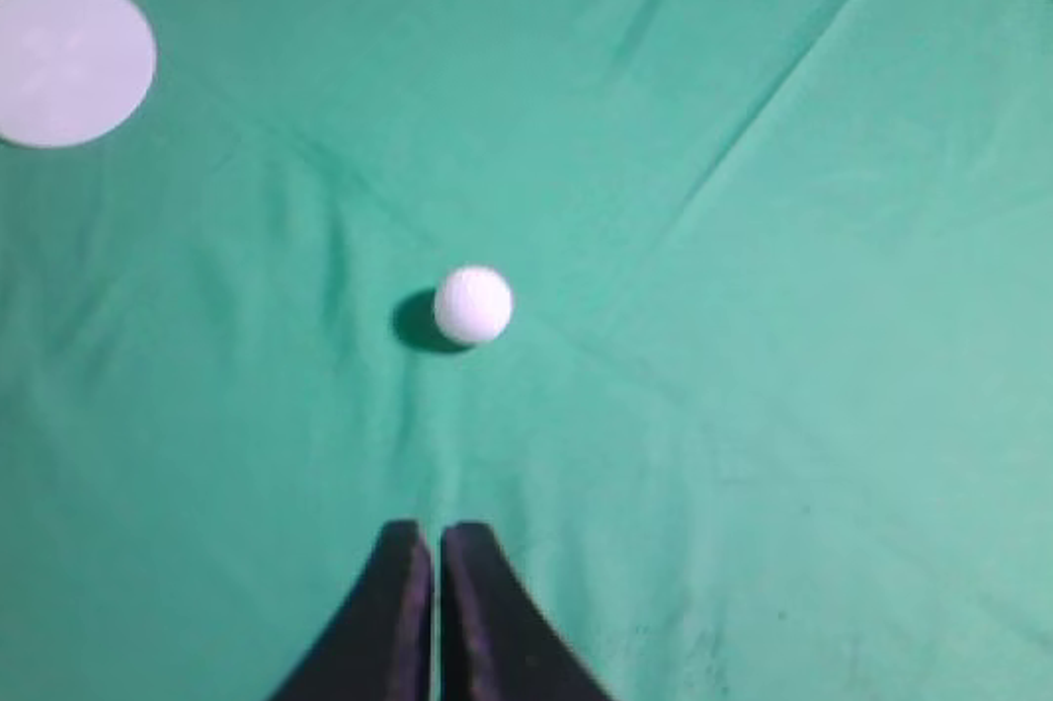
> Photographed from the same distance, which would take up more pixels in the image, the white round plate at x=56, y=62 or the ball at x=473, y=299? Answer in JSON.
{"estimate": "the white round plate"}
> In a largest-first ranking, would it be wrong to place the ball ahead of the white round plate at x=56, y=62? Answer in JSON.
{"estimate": "yes"}
